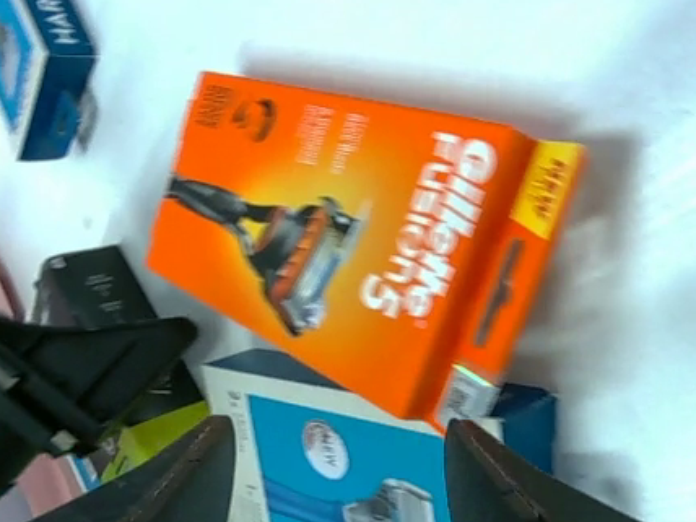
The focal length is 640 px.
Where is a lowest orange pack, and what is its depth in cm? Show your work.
Location: (369, 234)
Opposite edges: (316, 369), (395, 106)
Span in the image = sqrt((395 - 316)^2 + (369 - 106)^2) = 275 px
True span ≈ 9.7 cm
Depth = focal length * true span / span in the image = 640 * 9.7 / 275 = 22.6 cm
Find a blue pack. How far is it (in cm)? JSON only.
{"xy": [15, 12], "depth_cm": 41.3}
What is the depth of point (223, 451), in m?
0.142
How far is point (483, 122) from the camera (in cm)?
19.8
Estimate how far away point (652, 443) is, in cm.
20.7
